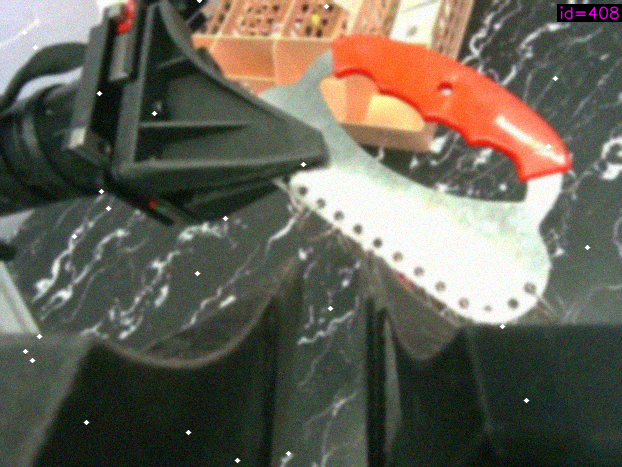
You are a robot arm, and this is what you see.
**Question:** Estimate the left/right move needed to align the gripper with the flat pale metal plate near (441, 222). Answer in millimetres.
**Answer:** Right by 43mm.

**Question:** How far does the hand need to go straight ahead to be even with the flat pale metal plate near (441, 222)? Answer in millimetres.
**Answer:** 23mm.

